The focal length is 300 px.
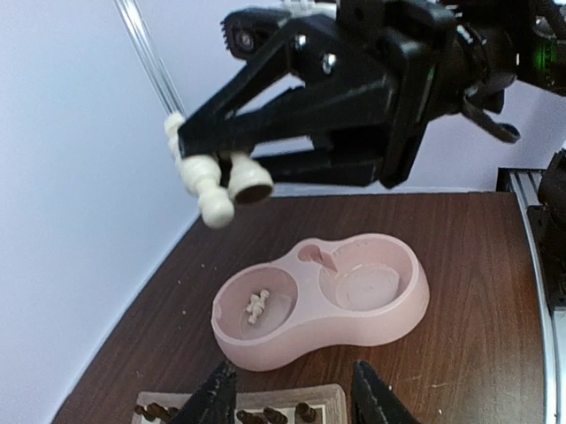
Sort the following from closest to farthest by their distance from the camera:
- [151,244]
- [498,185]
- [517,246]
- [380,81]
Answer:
[380,81] → [517,246] → [498,185] → [151,244]

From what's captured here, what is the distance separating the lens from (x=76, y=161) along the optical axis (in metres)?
0.478

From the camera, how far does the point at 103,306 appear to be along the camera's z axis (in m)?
0.520

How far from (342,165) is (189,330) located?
42.8cm

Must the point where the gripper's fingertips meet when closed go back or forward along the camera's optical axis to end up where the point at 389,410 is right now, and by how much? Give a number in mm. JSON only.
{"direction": "back", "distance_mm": 31}

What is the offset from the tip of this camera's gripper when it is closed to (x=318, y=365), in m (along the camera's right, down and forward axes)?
(0.033, 0.126, 0.247)

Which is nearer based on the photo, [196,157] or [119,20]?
[196,157]

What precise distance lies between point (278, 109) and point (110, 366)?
0.554 meters

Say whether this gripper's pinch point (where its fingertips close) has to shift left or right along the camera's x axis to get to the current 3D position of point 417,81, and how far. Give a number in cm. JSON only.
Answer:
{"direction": "right", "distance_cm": 4.4}

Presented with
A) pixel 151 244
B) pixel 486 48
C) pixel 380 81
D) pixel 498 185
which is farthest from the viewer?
pixel 151 244

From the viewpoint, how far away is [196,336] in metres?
0.434

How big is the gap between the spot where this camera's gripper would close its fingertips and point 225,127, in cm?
9.1

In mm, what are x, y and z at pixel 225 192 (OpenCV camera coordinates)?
(-23, -10, 104)

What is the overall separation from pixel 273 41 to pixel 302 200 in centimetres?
52.3

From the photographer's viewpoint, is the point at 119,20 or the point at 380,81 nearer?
the point at 380,81

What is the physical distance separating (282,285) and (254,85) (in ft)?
1.162

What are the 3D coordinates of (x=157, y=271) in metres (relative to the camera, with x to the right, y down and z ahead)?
(-0.294, 0.112, 0.607)

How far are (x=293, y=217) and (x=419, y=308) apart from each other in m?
0.326

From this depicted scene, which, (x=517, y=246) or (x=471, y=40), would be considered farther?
(x=517, y=246)

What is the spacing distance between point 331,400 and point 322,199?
41.4cm

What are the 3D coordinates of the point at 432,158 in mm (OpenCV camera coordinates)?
(278, -124, 537)

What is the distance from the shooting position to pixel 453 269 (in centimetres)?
37.5

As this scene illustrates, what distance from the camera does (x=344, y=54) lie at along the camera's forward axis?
0.097m

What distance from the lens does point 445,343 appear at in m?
0.301

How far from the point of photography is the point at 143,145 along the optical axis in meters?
0.621

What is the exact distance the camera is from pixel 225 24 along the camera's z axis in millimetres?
163

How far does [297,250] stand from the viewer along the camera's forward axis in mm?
440
